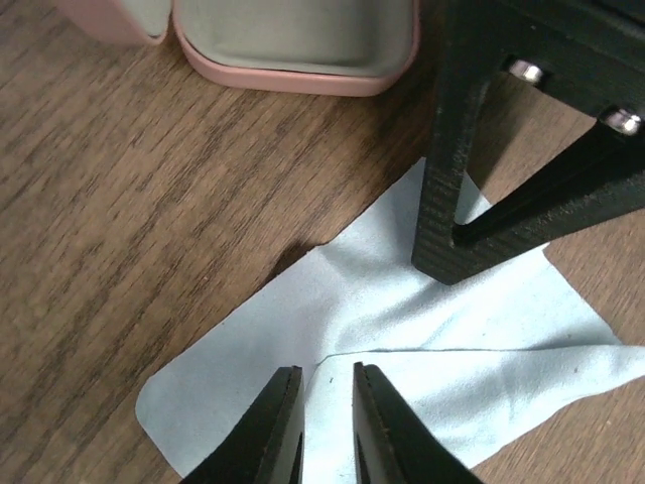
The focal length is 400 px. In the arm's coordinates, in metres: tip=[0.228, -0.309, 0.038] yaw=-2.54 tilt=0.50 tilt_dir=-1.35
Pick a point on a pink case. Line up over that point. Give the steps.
Pink case: at (106, 20)
Going straight down, the gripper lands at: (310, 358)
Gap right in the image ~ -0.049 m
Gap up in the image ~ 0.084 m
Image right, in the arm's axes = (cos(yaw), sin(yaw)) = (cos(-2.54), sin(-2.54)) = (-0.824, -0.566)
Image up, in the arm's axes = (-sin(yaw), cos(yaw)) = (0.566, -0.824)
Move = gap right * image right + gap up * image up = -0.049 * (-0.824, -0.566) + 0.084 * (0.566, -0.824) = (0.088, -0.041) m
Goal = tip + move = (0.228, -0.309) + (0.088, -0.041) = (0.316, -0.350) m
Distance to move = sqrt(0.088**2 + (-0.041)**2) = 0.097 m
Lined up already (within 0.02 m)? 0.097 >= 0.02, so no
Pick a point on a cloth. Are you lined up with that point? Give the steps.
Cloth: at (487, 353)
Going straight down, the gripper lands at: (310, 358)
Gap right in the image ~ 0.060 m
Gap up in the image ~ -0.001 m
Image right, in the arm's axes = (cos(yaw), sin(yaw)) = (cos(-2.54), sin(-2.54)) = (-0.824, -0.566)
Image up, in the arm's axes = (-sin(yaw), cos(yaw)) = (0.566, -0.824)
Move = gap right * image right + gap up * image up = 0.060 * (-0.824, -0.566) + (-0.001) * (0.566, -0.824) = (-0.050, -0.033) m
Goal = tip + move = (0.228, -0.309) + (-0.050, -0.033) = (0.178, -0.342) m
Distance to move = sqrt((-0.050)**2 + (-0.033)**2) = 0.060 m
Lined up (within 0.02 m)? 0.060 >= 0.02, so no
